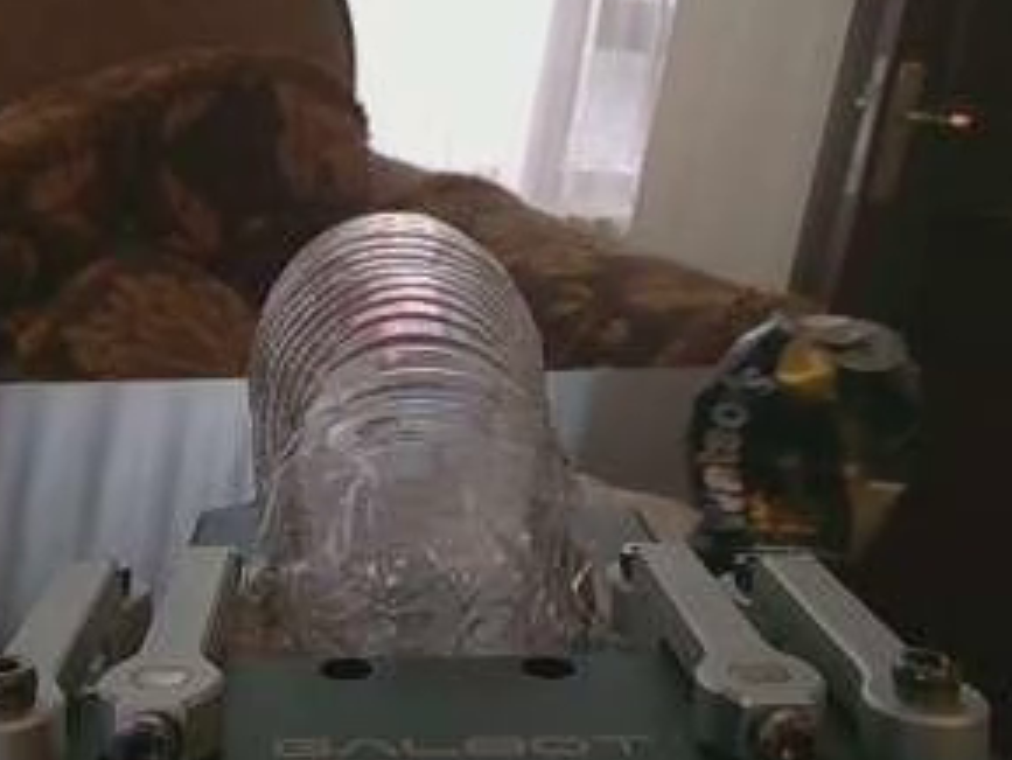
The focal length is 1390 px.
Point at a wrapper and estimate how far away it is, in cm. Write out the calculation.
Position in the image: (803, 425)
Edge pixels: (687, 442), (911, 435)
Apparent size = √((911 - 687)² + (442 - 435)²) = 224 px
Actual size ≈ 8.9 cm
Distance = focal length × actual size / apparent size = 1390 × 8.9 / 224 = 55.2 cm
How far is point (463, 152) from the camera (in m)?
3.034
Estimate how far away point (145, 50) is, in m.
1.837
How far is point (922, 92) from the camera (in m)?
2.226
